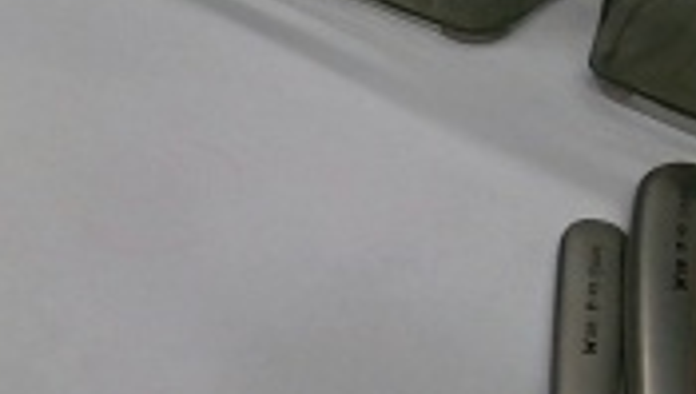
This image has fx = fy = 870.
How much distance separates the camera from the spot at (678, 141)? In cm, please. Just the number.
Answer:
21.2
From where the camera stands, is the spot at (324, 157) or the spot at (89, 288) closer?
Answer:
spot at (89, 288)
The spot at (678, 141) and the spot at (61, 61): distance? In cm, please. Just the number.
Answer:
16.2
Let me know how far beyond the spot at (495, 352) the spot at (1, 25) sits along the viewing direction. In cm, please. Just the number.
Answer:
9.6
